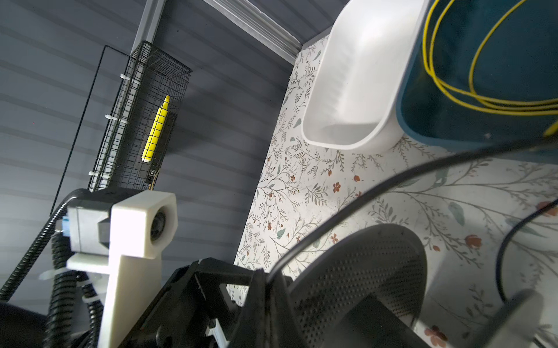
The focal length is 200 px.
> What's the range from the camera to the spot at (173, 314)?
It's about 12.6 centimetres away.
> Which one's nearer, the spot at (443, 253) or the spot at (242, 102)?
The spot at (443, 253).
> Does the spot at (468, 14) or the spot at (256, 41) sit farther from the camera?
I'd go with the spot at (256, 41).
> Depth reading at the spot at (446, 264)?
The camera is 19.6 centimetres from the spot at (446, 264).
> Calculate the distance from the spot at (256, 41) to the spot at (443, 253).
They're about 62.2 centimetres apart.
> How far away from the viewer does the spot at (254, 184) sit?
Roughly 64.9 centimetres.
